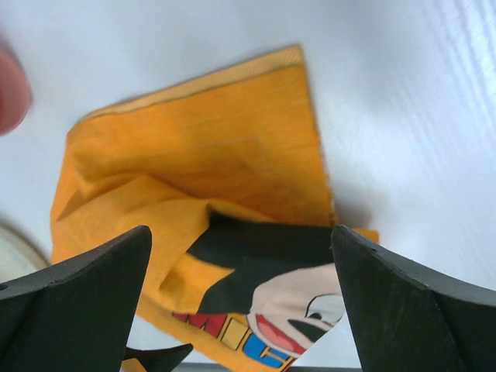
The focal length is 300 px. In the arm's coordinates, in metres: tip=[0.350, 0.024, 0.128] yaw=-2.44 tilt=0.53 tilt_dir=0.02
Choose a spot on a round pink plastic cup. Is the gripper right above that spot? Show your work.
Round pink plastic cup: pixel (14, 88)
Spot straight below the gripper: (299, 149)
Error right in the picture: about -0.307 m
Error up in the picture: about 0.016 m
Picture right, in the arm's axes = (cos(yaw), sin(yaw)) = (cos(-2.44), sin(-2.44)) = (-0.764, -0.645)
Picture up, in the arm's axes = (-sin(yaw), cos(yaw)) = (0.645, -0.764)
Move = error right * picture right + error up * picture up = -0.307 * (-0.764, -0.645) + 0.016 * (0.645, -0.764) = (0.245, 0.186) m
Goal = tip + move = (0.350, 0.024) + (0.245, 0.186) = (0.595, 0.210) m
Distance to move = sqrt(0.245^2 + 0.186^2) = 0.308 m
Lined up (within 0.02 m)? 0.308 >= 0.02, so no
